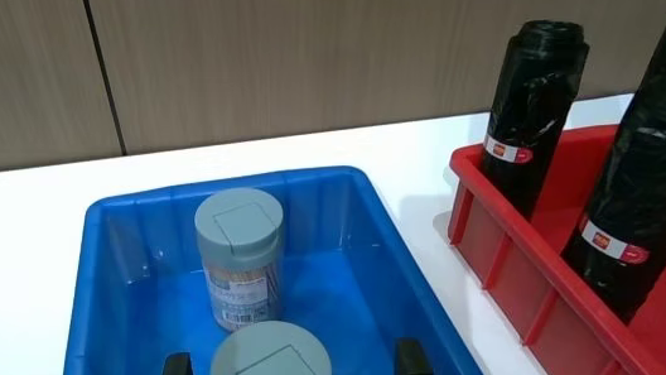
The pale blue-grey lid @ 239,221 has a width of 4.5 cm.
